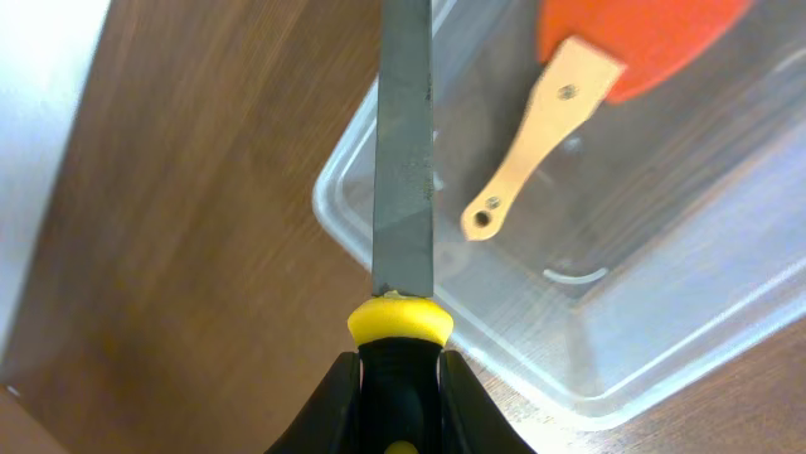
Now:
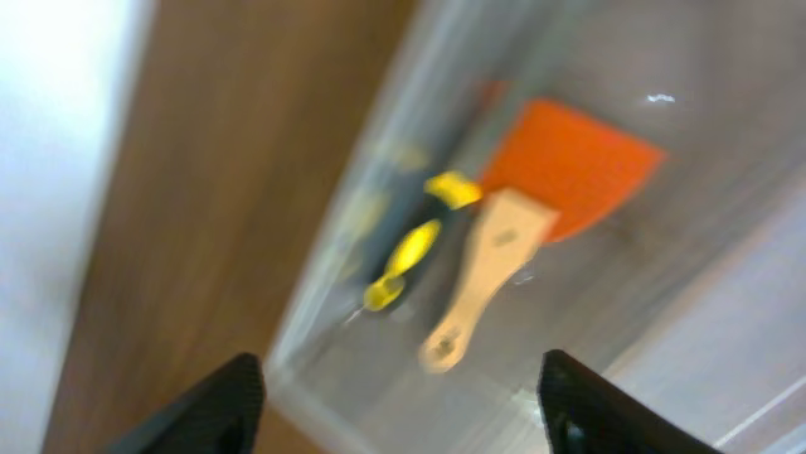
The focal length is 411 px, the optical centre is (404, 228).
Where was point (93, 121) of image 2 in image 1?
out of view
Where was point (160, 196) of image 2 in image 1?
[164, 61]
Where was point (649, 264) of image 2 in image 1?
[708, 129]
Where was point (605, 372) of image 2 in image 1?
[643, 249]
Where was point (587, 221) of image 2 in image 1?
[652, 78]
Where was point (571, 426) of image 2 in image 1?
on the gripper
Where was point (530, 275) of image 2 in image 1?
[575, 144]
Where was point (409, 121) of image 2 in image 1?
out of view
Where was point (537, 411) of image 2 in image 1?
[566, 292]
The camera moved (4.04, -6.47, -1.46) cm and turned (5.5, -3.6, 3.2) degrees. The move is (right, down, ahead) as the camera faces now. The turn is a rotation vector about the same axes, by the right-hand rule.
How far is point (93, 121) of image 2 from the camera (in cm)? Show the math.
In image 1: out of view, so can't triangulate
Depth ≈ 34.6 cm
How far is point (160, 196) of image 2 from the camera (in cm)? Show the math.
In image 1: (164, 61)
Lens distortion: small
With the camera's turn undone = (164, 61) rotated by (-5.5, 3.6, -3.2) degrees = (197, 122)
Parallax in y = 122 - 196 = -74 px
Pixels from centre = 122 - 228 = -106 px
Depth = (focal length × move down - pixels from centre × move ahead) / parallax = (411 × (-6.47) - (-106) × (-1.46)) / (-74) = (-2659.17 - 154.76) / (-74) = -2813.93 / (-74) = 38.0 cm
